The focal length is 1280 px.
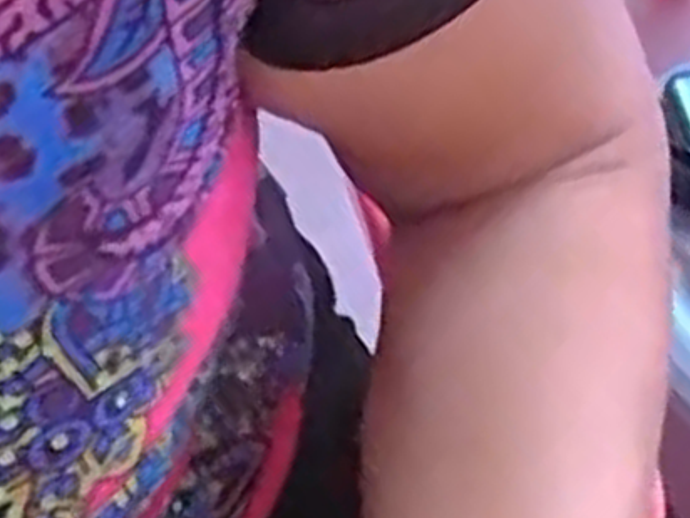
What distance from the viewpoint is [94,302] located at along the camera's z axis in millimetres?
227

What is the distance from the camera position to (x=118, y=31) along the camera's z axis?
0.683 ft

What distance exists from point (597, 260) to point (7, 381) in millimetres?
138

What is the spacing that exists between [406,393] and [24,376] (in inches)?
3.98

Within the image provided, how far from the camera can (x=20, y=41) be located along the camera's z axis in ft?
0.664

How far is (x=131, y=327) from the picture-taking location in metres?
0.234

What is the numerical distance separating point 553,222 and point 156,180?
0.355ft

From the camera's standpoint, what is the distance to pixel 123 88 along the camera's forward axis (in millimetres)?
213

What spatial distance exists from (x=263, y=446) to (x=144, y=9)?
0.670 feet

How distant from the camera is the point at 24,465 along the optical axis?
0.768 feet

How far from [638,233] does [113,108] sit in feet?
0.471

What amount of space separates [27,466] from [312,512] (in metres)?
0.250

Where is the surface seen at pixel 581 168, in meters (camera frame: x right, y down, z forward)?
(0.056, -0.021, 0.301)

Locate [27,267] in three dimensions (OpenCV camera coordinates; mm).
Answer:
(-52, 1, 220)

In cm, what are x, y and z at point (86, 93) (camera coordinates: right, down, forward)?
(-4.1, -2.7, 21.1)

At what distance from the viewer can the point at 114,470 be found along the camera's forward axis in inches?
9.69

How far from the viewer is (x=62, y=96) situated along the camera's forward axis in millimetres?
209

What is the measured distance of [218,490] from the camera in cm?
36.6
